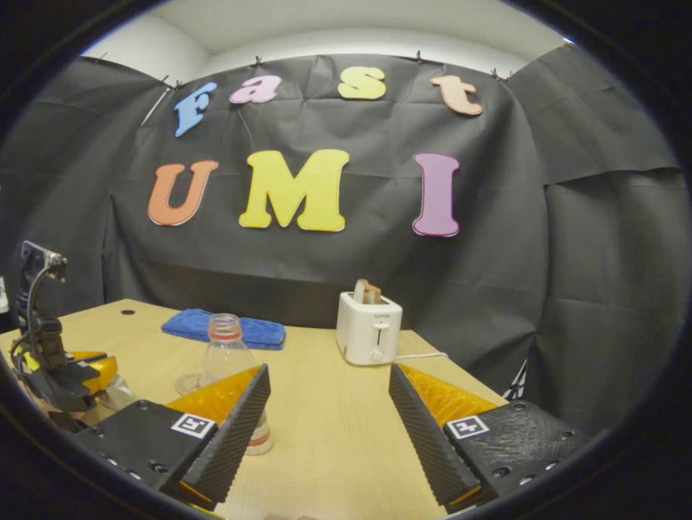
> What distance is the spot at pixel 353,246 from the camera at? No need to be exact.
~74 cm
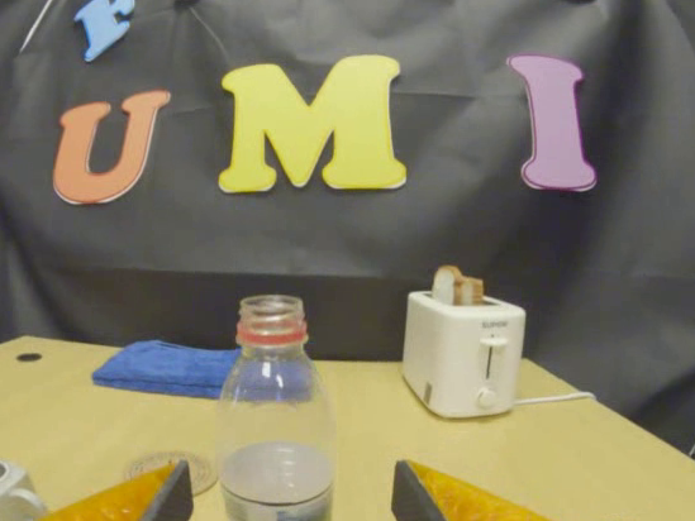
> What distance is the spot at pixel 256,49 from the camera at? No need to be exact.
~79 cm
